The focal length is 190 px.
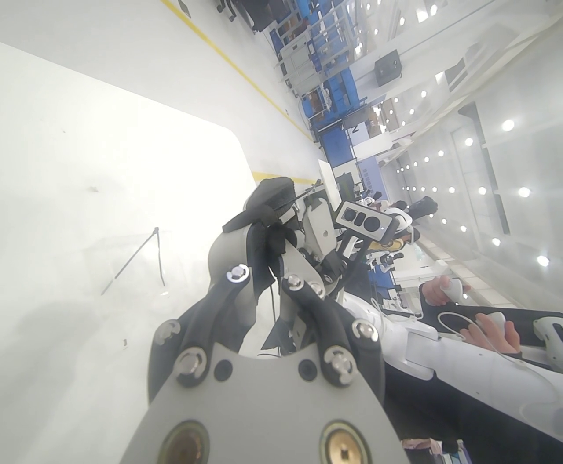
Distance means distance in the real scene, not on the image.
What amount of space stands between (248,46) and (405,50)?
470.7 centimetres

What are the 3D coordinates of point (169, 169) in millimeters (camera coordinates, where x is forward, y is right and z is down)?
(392, -204, -122)

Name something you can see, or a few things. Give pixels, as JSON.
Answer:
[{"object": "thin black zip tie", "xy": [155, 231]}]

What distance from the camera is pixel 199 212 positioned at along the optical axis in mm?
426

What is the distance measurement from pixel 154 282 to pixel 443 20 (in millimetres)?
7979

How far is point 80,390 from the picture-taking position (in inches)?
8.19

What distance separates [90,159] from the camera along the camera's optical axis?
0.915ft

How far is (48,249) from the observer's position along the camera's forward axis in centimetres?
21.7

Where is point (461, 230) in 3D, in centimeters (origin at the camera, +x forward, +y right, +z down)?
(675.9, 656.8, -2.0)

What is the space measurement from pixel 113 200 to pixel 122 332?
0.604 ft

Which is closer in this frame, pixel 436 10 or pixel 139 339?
pixel 139 339

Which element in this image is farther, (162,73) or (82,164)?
(162,73)

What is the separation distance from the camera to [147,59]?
134.8 centimetres

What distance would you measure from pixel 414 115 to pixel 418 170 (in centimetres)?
185.0

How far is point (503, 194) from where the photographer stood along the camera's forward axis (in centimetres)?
543.1

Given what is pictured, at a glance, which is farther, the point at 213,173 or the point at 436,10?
the point at 436,10

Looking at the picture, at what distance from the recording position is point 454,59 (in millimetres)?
5083

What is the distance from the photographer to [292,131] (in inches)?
161.02
